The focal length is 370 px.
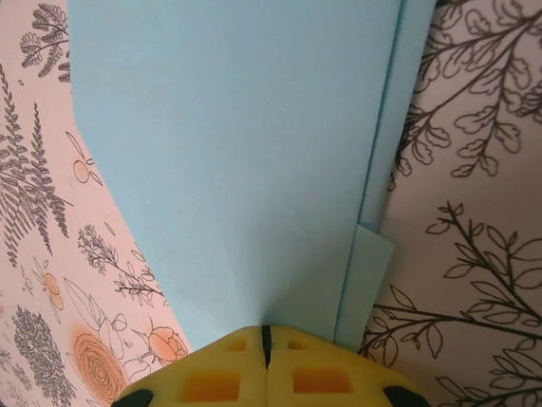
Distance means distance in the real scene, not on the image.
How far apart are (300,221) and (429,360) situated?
0.037 meters

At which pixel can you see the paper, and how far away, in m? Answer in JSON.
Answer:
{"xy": [241, 138], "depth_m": 0.081}

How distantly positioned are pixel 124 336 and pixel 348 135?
115 millimetres

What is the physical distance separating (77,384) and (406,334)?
0.168 metres

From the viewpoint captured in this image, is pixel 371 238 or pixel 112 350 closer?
pixel 371 238

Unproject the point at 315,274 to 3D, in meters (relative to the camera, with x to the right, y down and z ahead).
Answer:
(0.010, 0.015, 0.080)

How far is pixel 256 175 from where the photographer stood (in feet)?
0.266

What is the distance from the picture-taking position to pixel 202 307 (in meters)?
0.104

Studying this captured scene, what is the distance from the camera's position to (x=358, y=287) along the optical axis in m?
0.076

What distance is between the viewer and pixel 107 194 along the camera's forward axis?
11.7cm

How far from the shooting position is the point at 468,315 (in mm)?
66

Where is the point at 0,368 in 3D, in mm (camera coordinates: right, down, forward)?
(-180, 110, 240)

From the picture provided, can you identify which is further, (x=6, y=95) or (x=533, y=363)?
(x=6, y=95)

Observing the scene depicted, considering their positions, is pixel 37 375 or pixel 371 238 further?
pixel 37 375

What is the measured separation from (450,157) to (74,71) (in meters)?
0.105

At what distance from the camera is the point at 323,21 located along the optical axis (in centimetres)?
6.4

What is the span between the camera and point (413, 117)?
0.062 metres

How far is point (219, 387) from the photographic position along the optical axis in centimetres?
7.2
